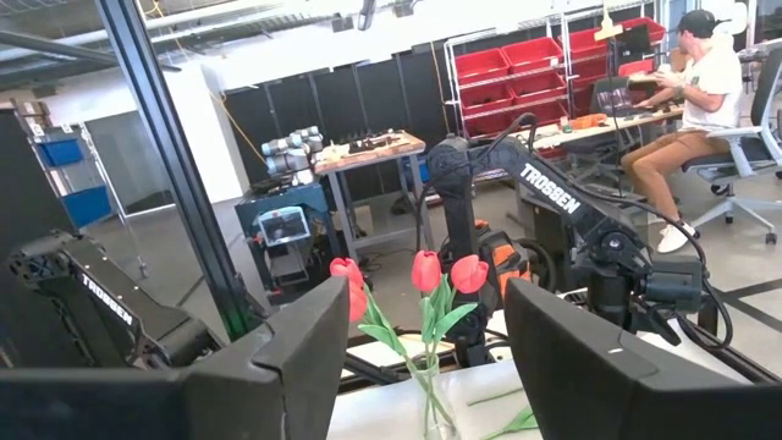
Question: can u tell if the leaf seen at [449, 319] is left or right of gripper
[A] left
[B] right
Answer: [B] right

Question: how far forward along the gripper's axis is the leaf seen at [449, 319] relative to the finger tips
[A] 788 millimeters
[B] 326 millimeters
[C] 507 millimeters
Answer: [B] 326 millimeters

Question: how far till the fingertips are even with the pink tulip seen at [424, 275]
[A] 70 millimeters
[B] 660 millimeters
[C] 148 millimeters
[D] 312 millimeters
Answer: [D] 312 millimeters

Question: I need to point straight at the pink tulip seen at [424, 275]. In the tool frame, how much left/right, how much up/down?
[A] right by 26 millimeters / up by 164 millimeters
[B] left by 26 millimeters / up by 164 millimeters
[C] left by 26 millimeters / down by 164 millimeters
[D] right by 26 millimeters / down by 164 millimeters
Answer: [D] right by 26 millimeters / down by 164 millimeters

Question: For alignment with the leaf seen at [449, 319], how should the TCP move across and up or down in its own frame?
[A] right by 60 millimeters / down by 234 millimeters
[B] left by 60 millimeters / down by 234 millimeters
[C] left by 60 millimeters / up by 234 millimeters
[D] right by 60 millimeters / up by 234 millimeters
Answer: [A] right by 60 millimeters / down by 234 millimeters

